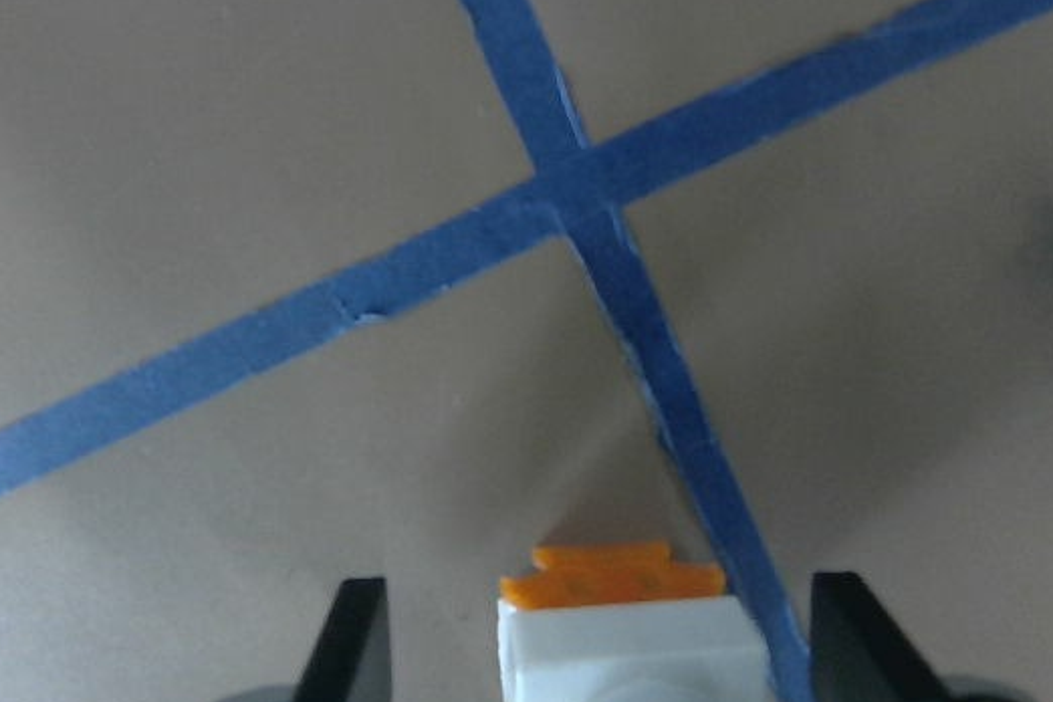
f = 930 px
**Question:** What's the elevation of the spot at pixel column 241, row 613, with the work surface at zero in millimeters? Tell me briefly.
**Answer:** It's 0 mm up.

